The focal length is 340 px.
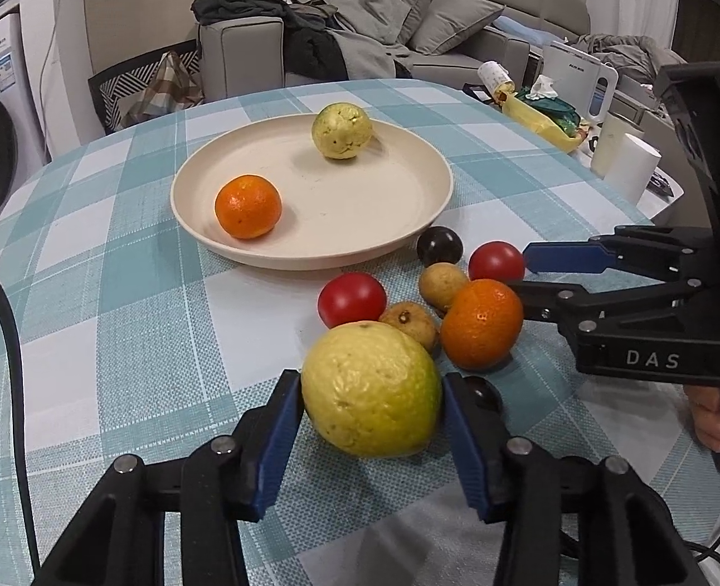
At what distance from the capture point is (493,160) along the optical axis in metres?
0.34

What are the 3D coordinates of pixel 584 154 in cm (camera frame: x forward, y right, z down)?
(64.9, 53.9, -33.3)

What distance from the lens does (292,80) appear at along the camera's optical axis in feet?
3.54

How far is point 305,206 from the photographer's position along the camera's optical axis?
0.26 metres

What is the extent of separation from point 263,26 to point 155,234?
102.5 cm

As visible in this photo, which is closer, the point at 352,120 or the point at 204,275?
the point at 204,275

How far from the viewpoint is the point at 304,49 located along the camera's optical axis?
1.00 m

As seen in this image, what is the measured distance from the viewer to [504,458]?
0.07m

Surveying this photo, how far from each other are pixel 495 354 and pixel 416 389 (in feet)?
0.18

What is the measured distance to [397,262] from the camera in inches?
8.91

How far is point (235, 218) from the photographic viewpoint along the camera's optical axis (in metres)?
0.21

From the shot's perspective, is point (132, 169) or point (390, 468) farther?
point (132, 169)

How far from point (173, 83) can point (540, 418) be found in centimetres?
232.1

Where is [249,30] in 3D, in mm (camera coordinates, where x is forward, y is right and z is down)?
(822, -363, -840)

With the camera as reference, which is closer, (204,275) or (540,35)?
(204,275)

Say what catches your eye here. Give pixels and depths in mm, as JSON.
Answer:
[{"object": "teal checked cloth", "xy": [102, 286], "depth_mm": 199}, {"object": "cream plate", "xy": [409, 208], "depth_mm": 259}, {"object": "large yellow-green guava", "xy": [373, 387], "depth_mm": 112}, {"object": "sofa", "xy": [462, 69], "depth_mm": 1296}]

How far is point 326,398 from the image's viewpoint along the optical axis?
11.5 centimetres

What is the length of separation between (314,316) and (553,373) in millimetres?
144
